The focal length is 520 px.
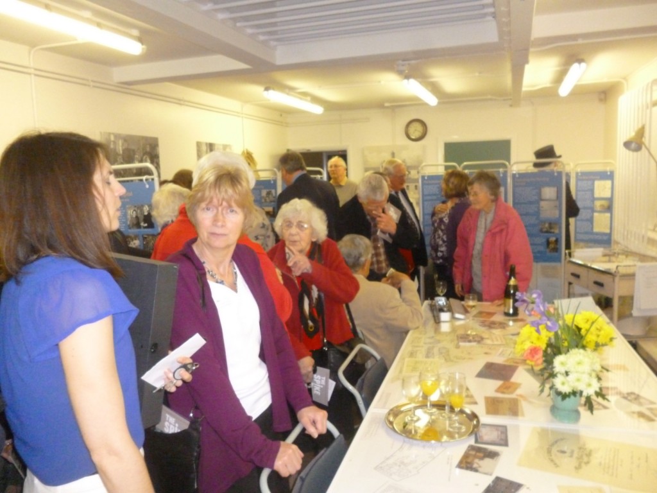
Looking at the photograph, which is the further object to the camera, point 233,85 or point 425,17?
point 233,85

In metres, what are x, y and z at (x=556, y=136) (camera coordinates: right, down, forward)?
(3.92, -1.89, 8.90)

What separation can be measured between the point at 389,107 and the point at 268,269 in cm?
800

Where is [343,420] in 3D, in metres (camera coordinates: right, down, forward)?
(0.07, 0.78, 2.31)

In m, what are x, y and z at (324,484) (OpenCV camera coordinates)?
(-0.01, 0.71, 1.56)

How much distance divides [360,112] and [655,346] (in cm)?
692

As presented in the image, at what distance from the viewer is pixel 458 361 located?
2.46 m

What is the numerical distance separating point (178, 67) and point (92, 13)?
59.8 inches

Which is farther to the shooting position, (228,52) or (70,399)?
(228,52)

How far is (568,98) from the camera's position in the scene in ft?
28.7

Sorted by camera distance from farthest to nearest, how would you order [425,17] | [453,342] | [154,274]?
[425,17] > [453,342] > [154,274]

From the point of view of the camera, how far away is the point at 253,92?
736cm

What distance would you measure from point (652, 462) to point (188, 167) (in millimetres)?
6319

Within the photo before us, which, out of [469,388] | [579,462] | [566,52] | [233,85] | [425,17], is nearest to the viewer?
[579,462]

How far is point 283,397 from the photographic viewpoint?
5.93ft

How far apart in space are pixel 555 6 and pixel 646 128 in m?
2.15

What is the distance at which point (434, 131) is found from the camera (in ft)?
31.0

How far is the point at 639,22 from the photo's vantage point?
432 cm

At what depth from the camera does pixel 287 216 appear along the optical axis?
2701mm

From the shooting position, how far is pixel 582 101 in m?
8.70

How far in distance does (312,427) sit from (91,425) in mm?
867

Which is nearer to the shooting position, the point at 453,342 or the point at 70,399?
the point at 70,399

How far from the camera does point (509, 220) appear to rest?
11.9 ft
